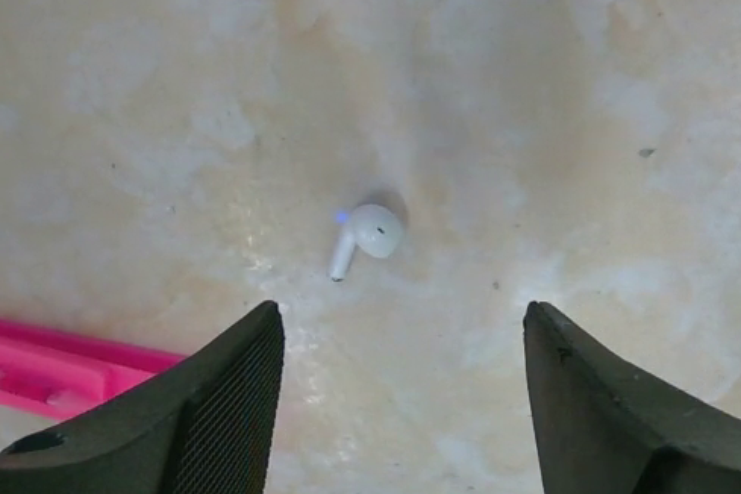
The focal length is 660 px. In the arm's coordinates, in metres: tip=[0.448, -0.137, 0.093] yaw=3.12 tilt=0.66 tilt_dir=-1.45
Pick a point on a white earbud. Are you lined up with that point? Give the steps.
White earbud: pixel (373, 228)
Going straight down, the gripper lands at: (428, 247)
Error right in the picture ~ -0.018 m
Error up in the picture ~ 0.007 m
Picture right, in the arm's axes = (cos(yaw), sin(yaw)) = (cos(3.12), sin(3.12)) = (-1.000, 0.022)
Picture up, in the arm's axes = (-sin(yaw), cos(yaw)) = (-0.022, -1.000)
Move = error right * picture right + error up * picture up = -0.018 * (-1.000, 0.022) + 0.007 * (-0.022, -1.000) = (0.018, -0.007) m
Goal = tip + move = (0.448, -0.137) + (0.018, -0.007) = (0.466, -0.144) m
Length of the move = sqrt(0.018**2 + (-0.007)**2) = 0.019 m
Lined up (within 0.02 m)? 0.019 < 0.02, so yes
